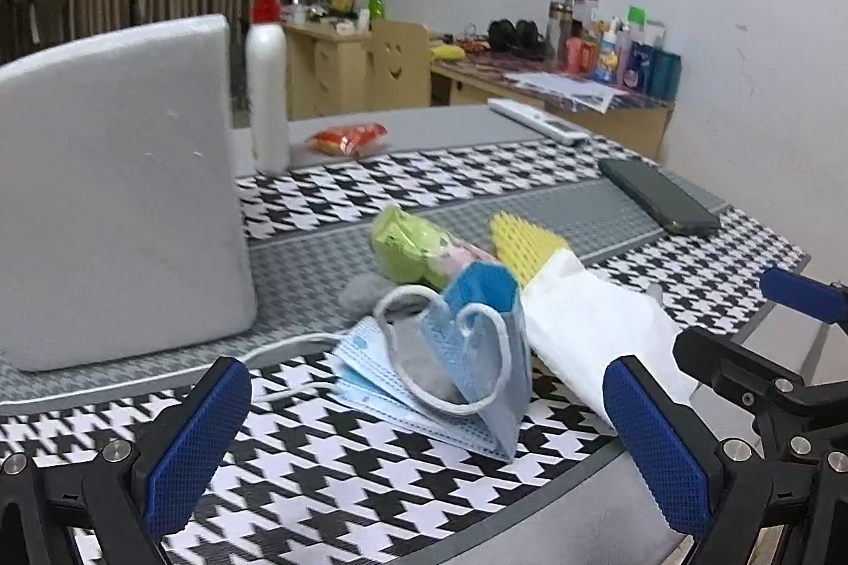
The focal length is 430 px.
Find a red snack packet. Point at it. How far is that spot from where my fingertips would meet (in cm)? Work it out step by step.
Where the fingertips would meet: at (425, 345), depth ≈ 13.1 cm
Red snack packet: at (347, 138), depth ≈ 44.2 cm
Forward = object depth − fingertip depth = 44.2 − 13.1 = 31.1 cm
Right of the fingertips ≈ -8.4 cm
Down from the fingertips ≈ -13.7 cm
Total distance = √(forward² + right² + down²) = √(31.1² + (-8.4)² + (-13.7)²) = 35.0 cm
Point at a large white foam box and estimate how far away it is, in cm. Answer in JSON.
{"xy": [82, 173], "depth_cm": 13.6}
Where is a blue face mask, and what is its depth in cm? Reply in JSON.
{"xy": [447, 373], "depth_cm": 14.0}
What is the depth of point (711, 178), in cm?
102.7
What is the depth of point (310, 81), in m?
2.351
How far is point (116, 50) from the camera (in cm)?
12.2
